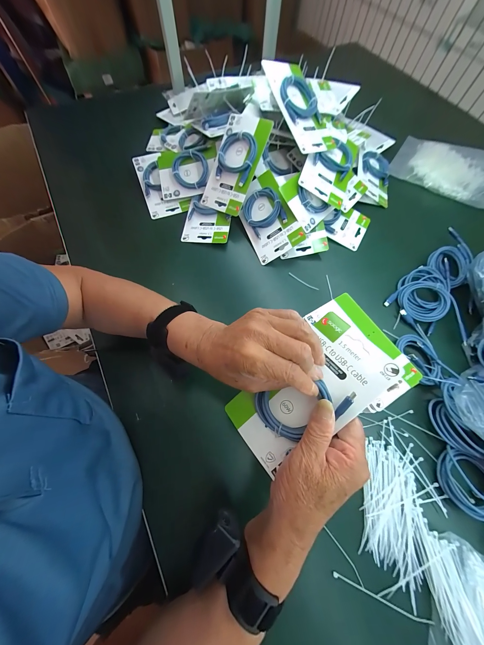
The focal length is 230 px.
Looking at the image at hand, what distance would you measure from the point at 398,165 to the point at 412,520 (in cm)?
77.7

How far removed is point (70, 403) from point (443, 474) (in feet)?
1.64

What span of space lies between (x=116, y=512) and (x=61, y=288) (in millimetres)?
278

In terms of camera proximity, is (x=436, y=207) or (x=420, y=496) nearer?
(x=420, y=496)

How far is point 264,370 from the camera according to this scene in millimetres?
206

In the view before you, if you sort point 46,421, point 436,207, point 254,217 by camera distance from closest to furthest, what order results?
1. point 46,421
2. point 254,217
3. point 436,207

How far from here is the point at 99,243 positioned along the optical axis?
516 mm

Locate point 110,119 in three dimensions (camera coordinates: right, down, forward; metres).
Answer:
(-0.383, -0.589, 0.659)

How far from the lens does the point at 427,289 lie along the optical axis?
443 mm

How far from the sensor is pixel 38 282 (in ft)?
0.88

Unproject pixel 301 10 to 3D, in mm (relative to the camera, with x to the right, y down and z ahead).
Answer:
(423, -2222, 1616)

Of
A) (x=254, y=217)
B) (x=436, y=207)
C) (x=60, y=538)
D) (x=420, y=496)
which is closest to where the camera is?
(x=60, y=538)

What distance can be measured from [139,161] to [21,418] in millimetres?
592

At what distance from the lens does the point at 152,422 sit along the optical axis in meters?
0.34

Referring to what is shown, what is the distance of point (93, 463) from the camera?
0.24 metres

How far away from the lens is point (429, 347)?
387 millimetres

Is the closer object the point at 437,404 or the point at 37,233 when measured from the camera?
the point at 437,404

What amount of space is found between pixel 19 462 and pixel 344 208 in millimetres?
619

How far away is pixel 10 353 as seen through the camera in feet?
0.75

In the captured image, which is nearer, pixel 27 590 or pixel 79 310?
pixel 27 590

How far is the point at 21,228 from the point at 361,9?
7.014 ft

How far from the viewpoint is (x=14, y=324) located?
0.821ft

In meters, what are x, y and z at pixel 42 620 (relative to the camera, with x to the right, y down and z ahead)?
(-0.132, 0.198, 0.150)
